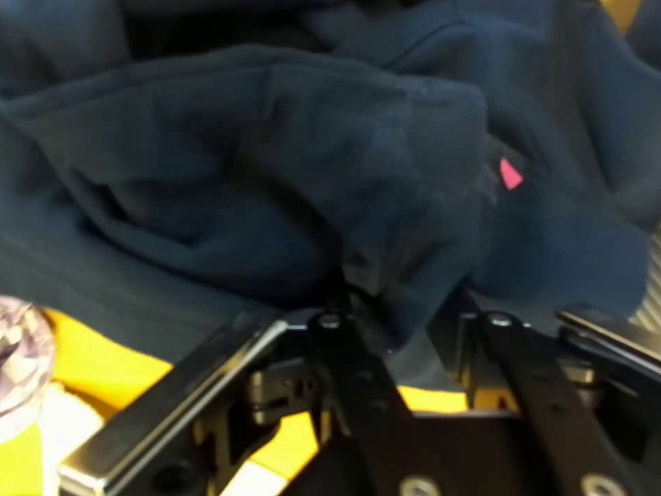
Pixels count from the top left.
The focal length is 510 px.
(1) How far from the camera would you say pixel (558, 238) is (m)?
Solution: roughly 0.156 metres
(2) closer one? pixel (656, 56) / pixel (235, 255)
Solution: pixel (235, 255)
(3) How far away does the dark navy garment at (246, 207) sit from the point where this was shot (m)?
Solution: roughly 0.137 metres
